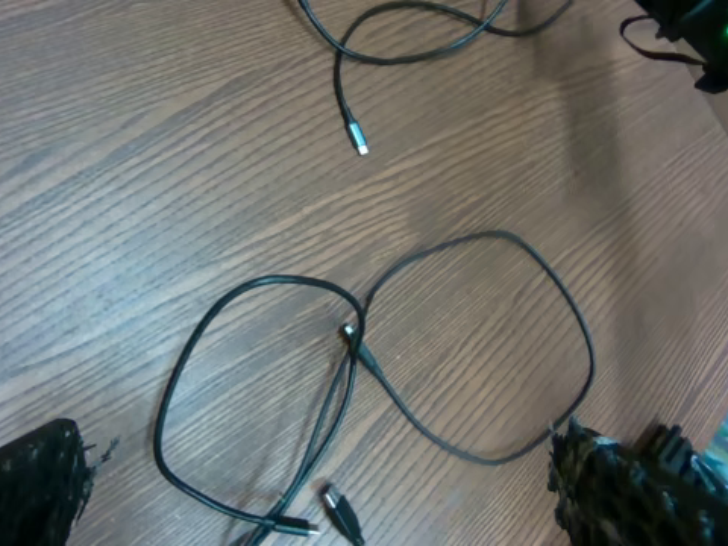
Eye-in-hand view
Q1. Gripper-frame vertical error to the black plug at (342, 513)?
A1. 233mm down

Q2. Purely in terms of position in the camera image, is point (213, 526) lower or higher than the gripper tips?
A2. lower

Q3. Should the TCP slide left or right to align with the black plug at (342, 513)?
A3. right

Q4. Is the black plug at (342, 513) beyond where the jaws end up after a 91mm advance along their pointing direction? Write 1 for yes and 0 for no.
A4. 1

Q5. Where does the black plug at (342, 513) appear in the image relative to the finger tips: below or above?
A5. below

